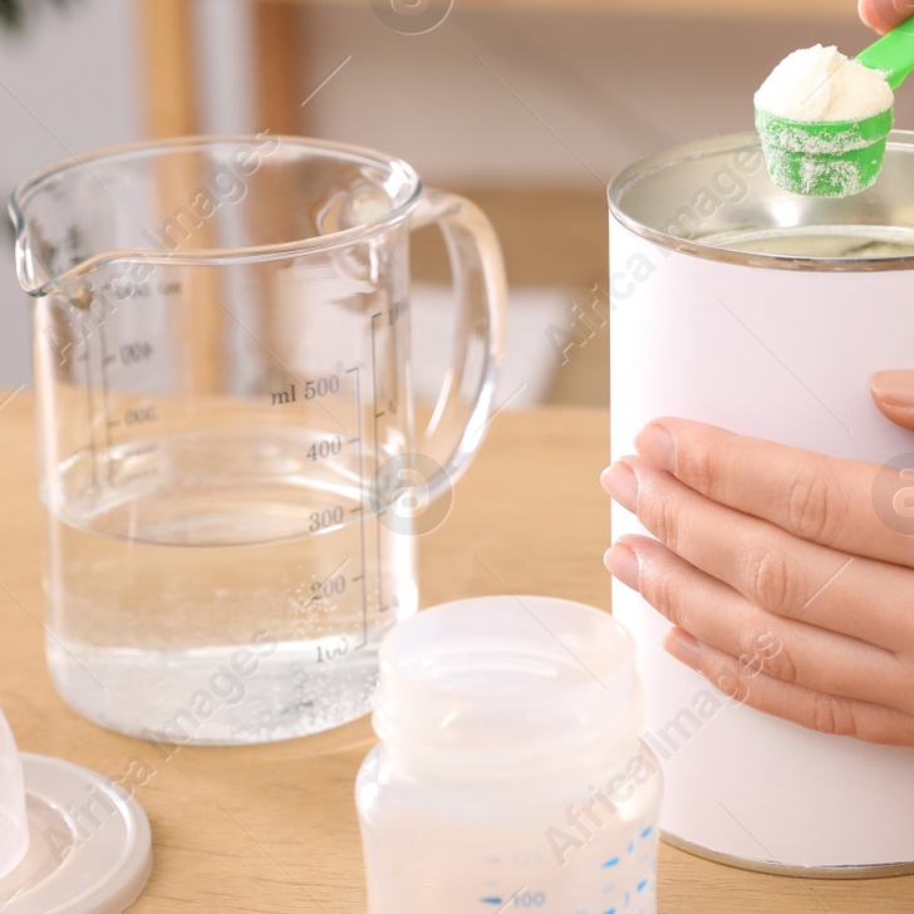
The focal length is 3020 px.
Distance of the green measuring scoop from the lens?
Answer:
approximately 85.9 cm
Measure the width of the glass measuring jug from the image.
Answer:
approximately 13.1 cm
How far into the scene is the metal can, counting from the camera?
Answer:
approximately 79.7 cm
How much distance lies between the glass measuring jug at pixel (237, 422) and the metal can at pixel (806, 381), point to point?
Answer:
approximately 20.7 cm
